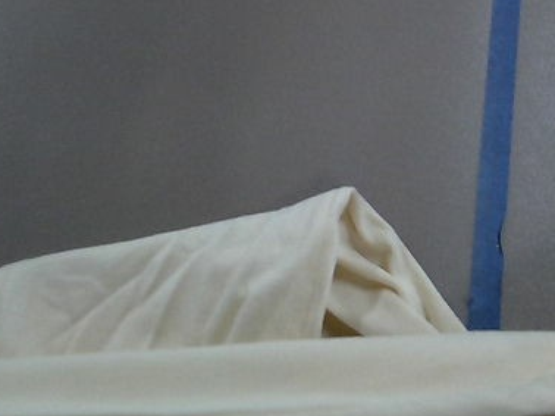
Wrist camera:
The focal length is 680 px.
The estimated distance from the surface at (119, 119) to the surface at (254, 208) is 2.3 in.
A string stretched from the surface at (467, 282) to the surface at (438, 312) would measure 0.8 in.
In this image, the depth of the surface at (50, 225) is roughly 8.9 in.
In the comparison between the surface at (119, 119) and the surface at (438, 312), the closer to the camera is the surface at (438, 312).
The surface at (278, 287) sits 8.0 in from the camera.
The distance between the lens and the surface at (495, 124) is 9.1 in.
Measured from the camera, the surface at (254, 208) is 8.9 in away.
